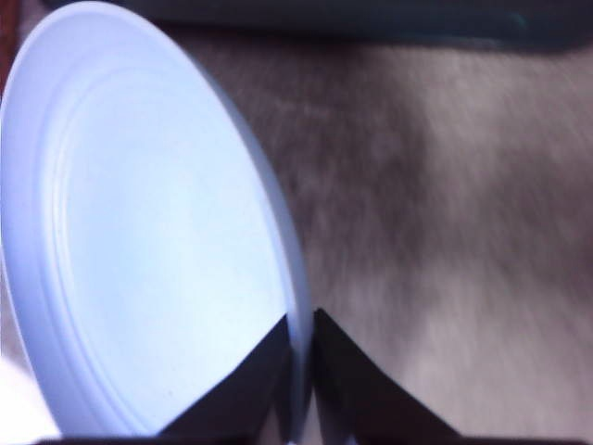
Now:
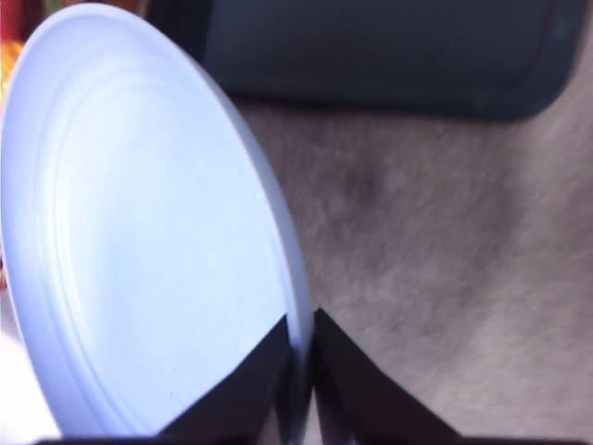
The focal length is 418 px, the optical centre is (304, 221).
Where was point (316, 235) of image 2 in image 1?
hidden
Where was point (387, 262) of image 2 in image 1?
[380, 264]
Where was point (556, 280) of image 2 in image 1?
out of view
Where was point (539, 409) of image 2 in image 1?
out of view
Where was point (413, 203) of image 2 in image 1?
[415, 181]
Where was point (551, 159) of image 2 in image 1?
out of view
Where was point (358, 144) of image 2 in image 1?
[334, 93]
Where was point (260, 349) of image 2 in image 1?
on the gripper
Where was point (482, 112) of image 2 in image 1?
[522, 39]
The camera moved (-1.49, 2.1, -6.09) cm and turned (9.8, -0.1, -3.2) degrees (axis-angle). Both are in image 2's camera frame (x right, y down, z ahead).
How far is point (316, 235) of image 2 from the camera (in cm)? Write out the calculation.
In image 1: hidden, so can't triangulate
Depth by eye: about 22.2 cm
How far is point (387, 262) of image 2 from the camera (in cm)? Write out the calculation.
In image 1: (380, 264)
Lens distortion: small
With the camera's turn undone = (380, 264) rotated by (-9.8, 0.1, 3.2) degrees = (379, 343)
Shift in y = 343 - 262 = 81 px
Pixels from centre = 343 - 221 = 122 px
Depth = (focal length * move down - pixels from centre * move ahead) / shift = (418 * 2.1 - 122 * (-6.09)) / 81 = (877.8 - (-742.98)) / 81 = 1620.78 / 81 = 20.0 cm
